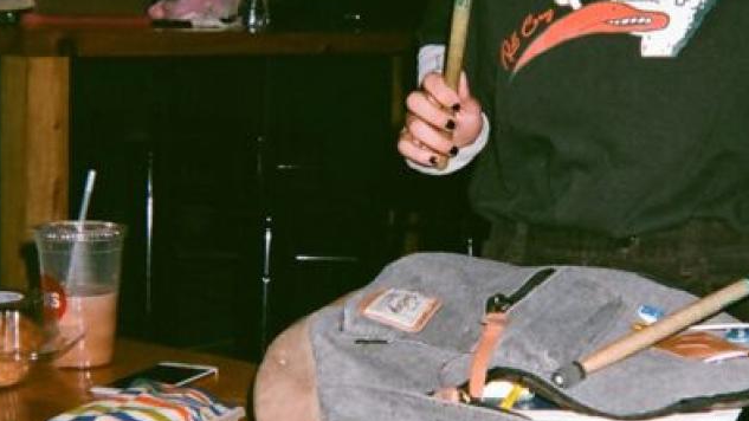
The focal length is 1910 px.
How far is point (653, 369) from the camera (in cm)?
151.6
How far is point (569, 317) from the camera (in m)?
1.55
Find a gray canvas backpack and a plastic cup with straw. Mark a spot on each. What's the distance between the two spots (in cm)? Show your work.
Gray canvas backpack: pixel (517, 334), depth ~ 153.0 cm
Plastic cup with straw: pixel (83, 283), depth ~ 192.7 cm
Difference in the image plane ~ 41.8 cm
Depth difference = 192.7 - 153.0 = 39.7 cm
Distance = sqrt(difference in the image plane**2 + depth difference**2) = sqrt(41.8**2 + 39.7**2) = 57.6 cm
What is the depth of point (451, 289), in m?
1.62
